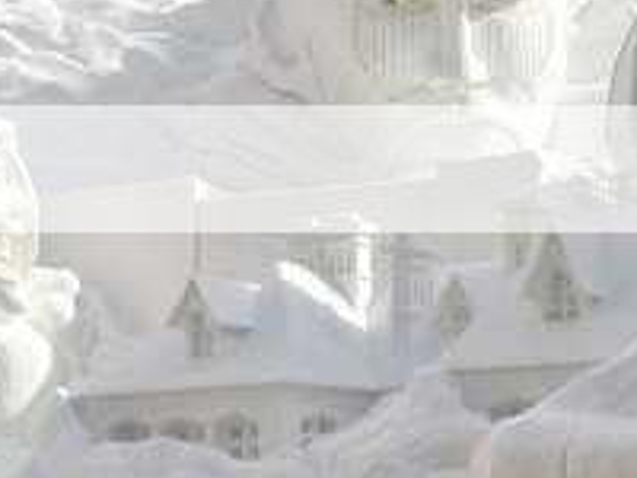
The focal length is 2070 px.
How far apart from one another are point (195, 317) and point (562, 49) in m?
6.94

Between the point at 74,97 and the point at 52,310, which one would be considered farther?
the point at 74,97

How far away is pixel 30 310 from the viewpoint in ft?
67.9

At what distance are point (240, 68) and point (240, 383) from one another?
6.73m

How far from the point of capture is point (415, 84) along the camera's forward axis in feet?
77.8

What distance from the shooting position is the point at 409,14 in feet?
78.2

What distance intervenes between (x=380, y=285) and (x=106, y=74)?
235 inches

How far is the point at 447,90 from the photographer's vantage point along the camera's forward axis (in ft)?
77.4

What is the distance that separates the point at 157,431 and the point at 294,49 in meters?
6.63

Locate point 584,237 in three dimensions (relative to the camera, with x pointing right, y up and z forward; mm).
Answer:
(2310, 13, 17960)

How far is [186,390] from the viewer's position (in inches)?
768

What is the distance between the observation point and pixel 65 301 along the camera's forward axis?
21049mm

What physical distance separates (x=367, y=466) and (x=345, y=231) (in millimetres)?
4809

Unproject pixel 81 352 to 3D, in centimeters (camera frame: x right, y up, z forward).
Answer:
(-238, -113, 2096)

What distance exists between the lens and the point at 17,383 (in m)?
19.9

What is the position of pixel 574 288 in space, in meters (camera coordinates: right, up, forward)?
(2.22, -0.43, 17.89)

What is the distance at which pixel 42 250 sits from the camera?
75.9 ft

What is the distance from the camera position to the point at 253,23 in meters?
25.2

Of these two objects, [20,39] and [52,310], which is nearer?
[52,310]

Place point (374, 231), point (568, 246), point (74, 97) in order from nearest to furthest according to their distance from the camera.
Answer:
point (568, 246), point (374, 231), point (74, 97)

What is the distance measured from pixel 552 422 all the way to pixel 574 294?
4.83 meters

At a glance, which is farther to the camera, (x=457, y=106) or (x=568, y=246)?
(x=457, y=106)

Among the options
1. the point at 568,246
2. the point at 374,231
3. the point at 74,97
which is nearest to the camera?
the point at 568,246
